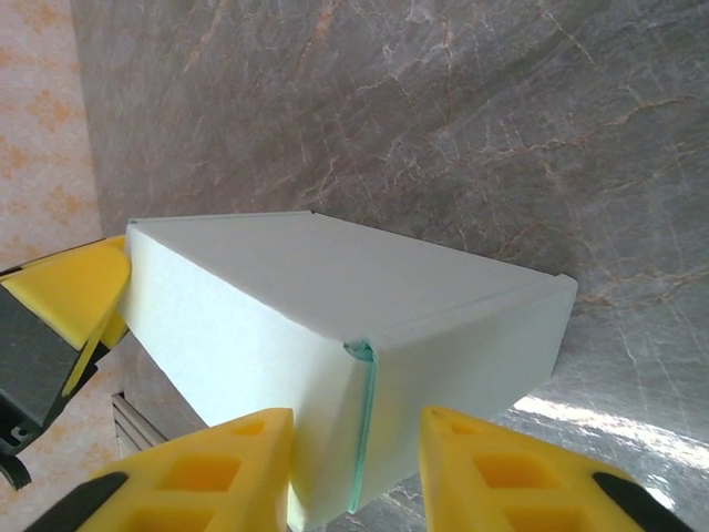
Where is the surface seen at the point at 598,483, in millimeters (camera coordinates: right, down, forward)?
(34, 31, 61)

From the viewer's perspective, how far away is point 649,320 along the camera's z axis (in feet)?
0.45

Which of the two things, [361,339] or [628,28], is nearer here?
[361,339]

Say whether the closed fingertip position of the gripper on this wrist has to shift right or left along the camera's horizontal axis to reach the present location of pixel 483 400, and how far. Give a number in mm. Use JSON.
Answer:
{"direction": "right", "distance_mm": 36}

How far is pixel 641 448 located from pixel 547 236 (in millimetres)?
76

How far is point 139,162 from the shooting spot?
475mm

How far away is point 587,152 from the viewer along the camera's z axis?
0.14 m

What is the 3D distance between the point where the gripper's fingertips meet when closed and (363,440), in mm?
4

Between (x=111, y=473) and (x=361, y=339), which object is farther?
(x=361, y=339)

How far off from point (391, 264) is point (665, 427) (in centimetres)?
10.1

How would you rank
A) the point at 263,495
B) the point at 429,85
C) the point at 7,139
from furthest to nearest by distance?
1. the point at 7,139
2. the point at 429,85
3. the point at 263,495

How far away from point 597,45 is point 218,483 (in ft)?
0.52

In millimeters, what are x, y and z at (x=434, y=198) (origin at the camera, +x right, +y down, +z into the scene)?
(33, -28, 191)

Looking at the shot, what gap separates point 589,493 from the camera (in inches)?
2.31

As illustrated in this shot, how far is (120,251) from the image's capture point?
0.617ft

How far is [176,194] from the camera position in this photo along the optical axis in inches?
16.01

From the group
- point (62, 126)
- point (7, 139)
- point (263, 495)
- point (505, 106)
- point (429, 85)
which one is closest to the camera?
point (263, 495)

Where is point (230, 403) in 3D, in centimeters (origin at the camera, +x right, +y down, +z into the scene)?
(-3.6, 4.0, 12.1)

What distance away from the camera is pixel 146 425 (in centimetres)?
59.5

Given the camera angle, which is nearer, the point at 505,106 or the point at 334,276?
the point at 334,276

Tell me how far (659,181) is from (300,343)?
0.384ft

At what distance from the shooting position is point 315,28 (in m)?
0.23

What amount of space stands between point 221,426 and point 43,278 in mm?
127

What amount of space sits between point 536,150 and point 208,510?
0.15 metres

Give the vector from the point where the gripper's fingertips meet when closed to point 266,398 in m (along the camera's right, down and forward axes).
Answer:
(-0.023, -0.002, 0.012)

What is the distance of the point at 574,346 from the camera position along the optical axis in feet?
0.51

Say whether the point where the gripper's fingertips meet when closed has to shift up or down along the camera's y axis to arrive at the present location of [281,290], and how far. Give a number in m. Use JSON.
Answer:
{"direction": "up", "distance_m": 0.028}
